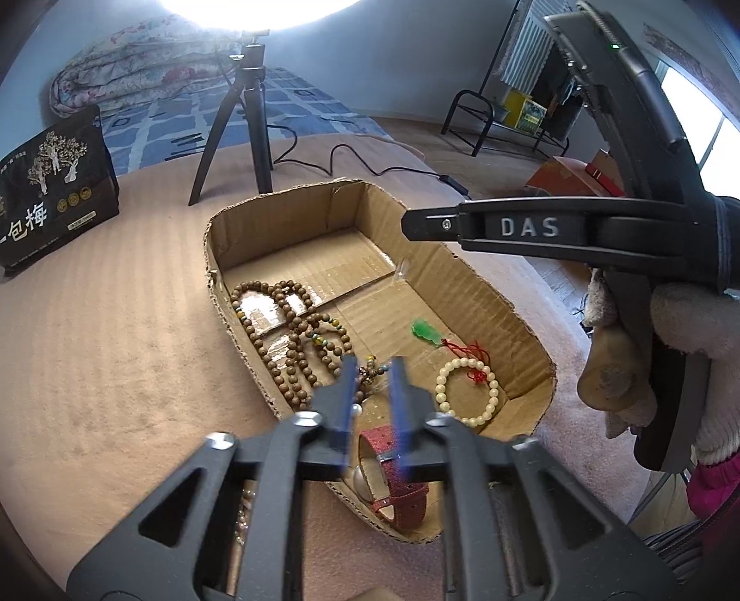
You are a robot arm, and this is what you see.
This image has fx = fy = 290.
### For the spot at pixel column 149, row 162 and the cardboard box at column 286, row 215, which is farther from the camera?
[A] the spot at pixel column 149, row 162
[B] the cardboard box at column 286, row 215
[A] the spot at pixel column 149, row 162

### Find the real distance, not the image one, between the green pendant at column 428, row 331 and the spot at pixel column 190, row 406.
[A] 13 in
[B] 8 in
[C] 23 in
[B] 8 in

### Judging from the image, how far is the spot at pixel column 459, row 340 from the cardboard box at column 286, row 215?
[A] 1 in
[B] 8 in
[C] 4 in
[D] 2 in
[B] 8 in

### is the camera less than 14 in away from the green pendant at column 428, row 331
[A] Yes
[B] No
[A] Yes

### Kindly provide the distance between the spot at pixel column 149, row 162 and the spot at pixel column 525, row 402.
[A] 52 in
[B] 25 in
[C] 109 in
[B] 25 in

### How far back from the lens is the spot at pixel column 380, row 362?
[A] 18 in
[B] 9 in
[B] 9 in

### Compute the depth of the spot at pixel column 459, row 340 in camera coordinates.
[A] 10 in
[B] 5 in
[A] 10 in

